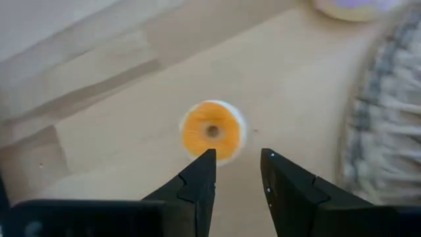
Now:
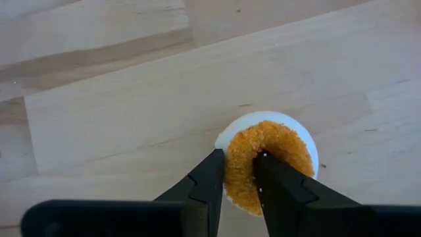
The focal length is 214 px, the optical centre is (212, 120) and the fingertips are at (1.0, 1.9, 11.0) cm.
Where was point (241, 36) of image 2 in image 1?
[190, 56]
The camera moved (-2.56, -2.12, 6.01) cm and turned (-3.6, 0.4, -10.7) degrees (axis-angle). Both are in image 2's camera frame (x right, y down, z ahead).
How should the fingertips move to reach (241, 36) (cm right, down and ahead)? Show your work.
In image 1: (190, 56)
Lens distortion: small
Without the rotation = (190, 56) rotated by (3.6, -0.4, 10.7) degrees = (202, 38)
Disparity in x = 202 - 241 = -39 px
Pixels from centre = 202 - 212 = -10 px
Depth = (focal length · move right - pixels from centre · move ahead) / disparity = (214 · (-2.56) - (-10) · 6.01) / (-39) = (-547.84 - (-60.1)) / (-39) = -487.74 / (-39) = 12.5 cm
Right of the camera = (x - centre x) · depth / focal length = (241 - 212) · 12.5 / 214 = 1.7 cm
Down from the camera = (y - centre y) · depth / focal length = (36 - 120) · 12.5 / 214 = -4.9 cm
From the fingertips = (right, down, depth) - fingertips = (1.7, -4.9, 12.5) - (1.0, 1.9, 11.0) = (0.7, -6.8, 1.5) cm
Between the fingers? no
